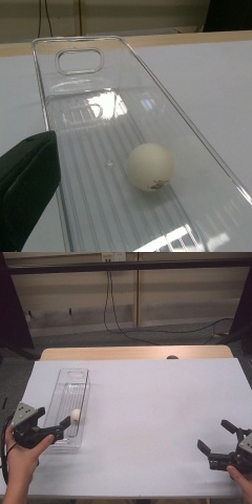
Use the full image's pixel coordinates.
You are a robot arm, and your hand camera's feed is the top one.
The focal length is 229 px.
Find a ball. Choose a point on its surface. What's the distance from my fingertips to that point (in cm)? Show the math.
Where the fingertips would meet: pixel (157, 141), depth ≈ 11.4 cm
Ball: pixel (150, 167), depth ≈ 18.1 cm
Ahead = object depth - fingertip depth = 18.1 - 11.4 = 6.7 cm
Right of the fingertips ≈ 0.0 cm
Down from the fingertips ≈ 2.5 cm
Total distance = √(ahead² + right² + down²) = √(6.7² + 0.0² + 2.5²) = 7.2 cm
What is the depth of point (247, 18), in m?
1.271
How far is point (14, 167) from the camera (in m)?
0.061
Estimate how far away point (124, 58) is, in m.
0.267
